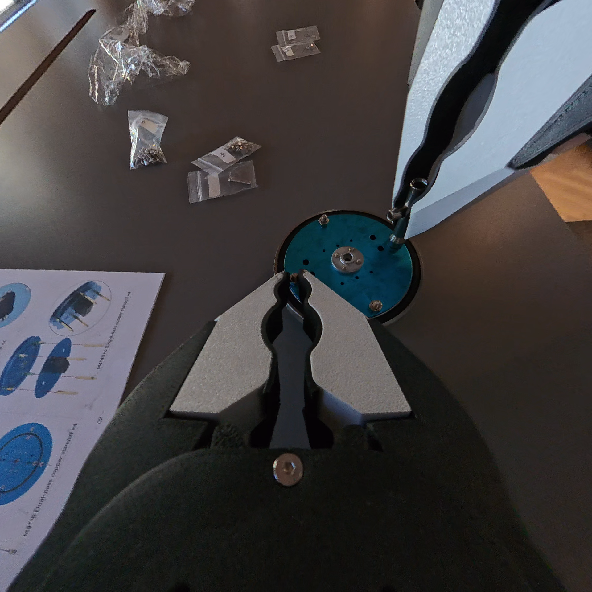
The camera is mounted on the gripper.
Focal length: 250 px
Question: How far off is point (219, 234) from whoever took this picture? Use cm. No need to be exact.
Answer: 21

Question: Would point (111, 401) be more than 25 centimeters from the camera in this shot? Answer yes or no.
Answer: No

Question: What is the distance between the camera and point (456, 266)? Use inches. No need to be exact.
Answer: 7

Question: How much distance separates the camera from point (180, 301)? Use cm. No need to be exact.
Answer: 19

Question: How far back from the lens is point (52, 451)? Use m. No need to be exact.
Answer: 0.15

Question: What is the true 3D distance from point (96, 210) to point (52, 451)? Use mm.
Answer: 200

